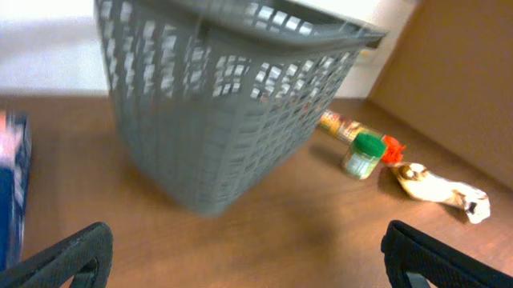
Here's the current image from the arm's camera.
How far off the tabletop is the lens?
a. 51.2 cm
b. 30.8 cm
b
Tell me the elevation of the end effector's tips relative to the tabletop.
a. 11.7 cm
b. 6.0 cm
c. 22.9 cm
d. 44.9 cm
c
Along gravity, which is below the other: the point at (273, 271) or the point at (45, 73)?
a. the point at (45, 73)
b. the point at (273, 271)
b
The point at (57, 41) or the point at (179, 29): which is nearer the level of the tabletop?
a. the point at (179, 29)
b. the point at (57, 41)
b
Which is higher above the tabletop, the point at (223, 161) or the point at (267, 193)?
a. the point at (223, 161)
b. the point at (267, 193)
a
